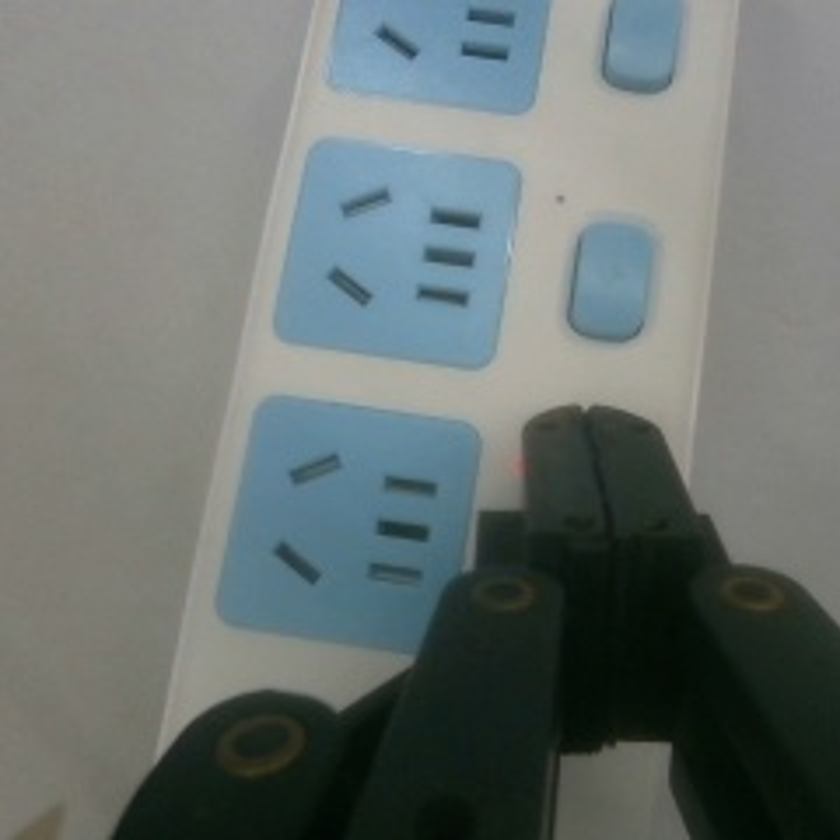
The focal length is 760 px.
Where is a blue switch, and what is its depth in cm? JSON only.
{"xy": [610, 285], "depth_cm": 11.6}
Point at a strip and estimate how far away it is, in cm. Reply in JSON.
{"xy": [306, 211], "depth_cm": 11.9}
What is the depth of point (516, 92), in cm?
12.3
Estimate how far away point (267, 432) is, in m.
0.113
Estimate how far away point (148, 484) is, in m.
0.140
